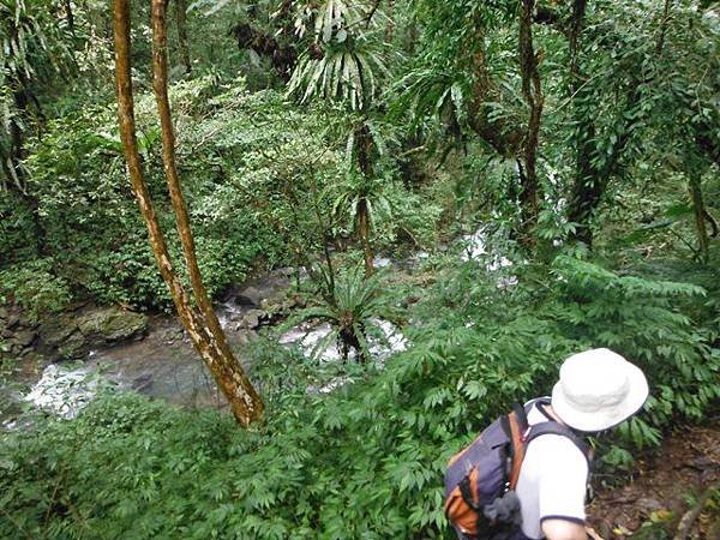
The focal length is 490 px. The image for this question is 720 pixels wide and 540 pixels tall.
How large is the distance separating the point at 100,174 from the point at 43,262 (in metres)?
2.02

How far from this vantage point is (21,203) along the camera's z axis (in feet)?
31.7

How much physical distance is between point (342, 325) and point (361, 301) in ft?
1.15

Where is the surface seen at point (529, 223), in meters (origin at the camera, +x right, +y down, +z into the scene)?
(1.46, -0.40, 4.18)

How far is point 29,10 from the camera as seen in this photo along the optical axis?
8.09 m

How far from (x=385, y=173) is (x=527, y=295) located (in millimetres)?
3995

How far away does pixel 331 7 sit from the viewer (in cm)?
599

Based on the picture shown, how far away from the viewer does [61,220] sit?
10.0m

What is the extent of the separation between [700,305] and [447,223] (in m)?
8.27

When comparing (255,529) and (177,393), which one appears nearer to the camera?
(255,529)

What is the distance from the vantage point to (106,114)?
7.77 meters

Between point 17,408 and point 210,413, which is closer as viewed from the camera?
point 210,413

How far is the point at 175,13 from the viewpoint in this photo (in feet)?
42.5

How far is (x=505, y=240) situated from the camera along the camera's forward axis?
12.5ft

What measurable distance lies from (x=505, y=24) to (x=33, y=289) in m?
8.93

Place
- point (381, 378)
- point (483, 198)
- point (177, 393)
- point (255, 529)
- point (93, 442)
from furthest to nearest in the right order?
point (177, 393) > point (483, 198) > point (93, 442) > point (381, 378) > point (255, 529)

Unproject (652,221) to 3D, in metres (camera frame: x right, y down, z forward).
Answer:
(3.15, -0.52, 5.25)

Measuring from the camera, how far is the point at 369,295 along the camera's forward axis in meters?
5.70

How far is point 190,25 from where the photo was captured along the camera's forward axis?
13.6 meters

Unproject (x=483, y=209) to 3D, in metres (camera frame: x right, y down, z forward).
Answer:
(1.23, -0.60, 4.86)

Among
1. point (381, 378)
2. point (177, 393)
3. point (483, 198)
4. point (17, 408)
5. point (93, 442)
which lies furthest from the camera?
point (177, 393)

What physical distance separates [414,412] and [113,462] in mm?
2350

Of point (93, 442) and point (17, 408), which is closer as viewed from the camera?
point (93, 442)
